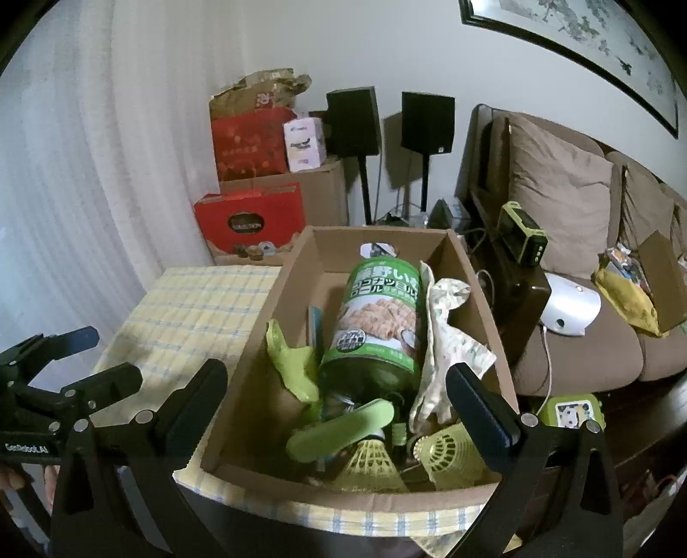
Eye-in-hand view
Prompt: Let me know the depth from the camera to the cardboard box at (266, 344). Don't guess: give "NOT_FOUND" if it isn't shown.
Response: 25.0 centimeters

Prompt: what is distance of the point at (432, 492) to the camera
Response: 12.3 centimeters

